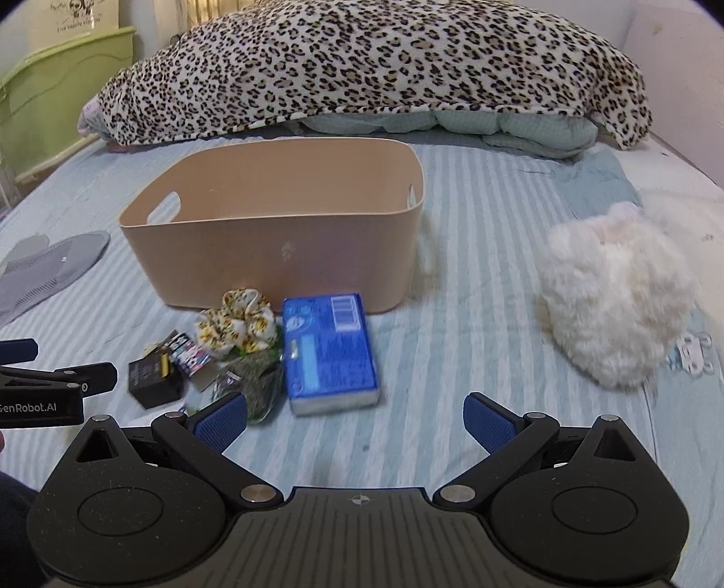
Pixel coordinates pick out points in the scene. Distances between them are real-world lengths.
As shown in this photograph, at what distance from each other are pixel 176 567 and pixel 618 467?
88 mm

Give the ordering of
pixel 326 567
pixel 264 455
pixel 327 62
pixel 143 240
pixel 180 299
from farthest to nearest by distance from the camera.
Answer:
pixel 327 62, pixel 180 299, pixel 143 240, pixel 264 455, pixel 326 567

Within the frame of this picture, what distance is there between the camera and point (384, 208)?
1.439ft

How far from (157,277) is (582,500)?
371 millimetres

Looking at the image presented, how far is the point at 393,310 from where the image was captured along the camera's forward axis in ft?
1.10

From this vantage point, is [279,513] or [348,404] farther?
[348,404]

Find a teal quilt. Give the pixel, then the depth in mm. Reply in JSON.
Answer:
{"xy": [521, 127], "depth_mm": 602}

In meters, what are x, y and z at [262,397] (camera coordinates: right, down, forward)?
(-0.075, 0.061, 0.250)

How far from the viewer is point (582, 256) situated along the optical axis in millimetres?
236

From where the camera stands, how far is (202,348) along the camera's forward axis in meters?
0.28

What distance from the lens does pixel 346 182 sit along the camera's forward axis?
0.42 m

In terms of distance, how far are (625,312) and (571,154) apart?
62.9cm

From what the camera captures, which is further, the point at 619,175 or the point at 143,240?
the point at 619,175

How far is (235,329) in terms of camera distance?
28.0 centimetres

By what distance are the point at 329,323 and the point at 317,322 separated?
1.0 centimetres

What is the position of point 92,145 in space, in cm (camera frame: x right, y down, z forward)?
(-104.0, -67.0, 87.6)

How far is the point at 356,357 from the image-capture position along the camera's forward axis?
10.15 inches

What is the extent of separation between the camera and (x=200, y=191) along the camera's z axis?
1.363ft
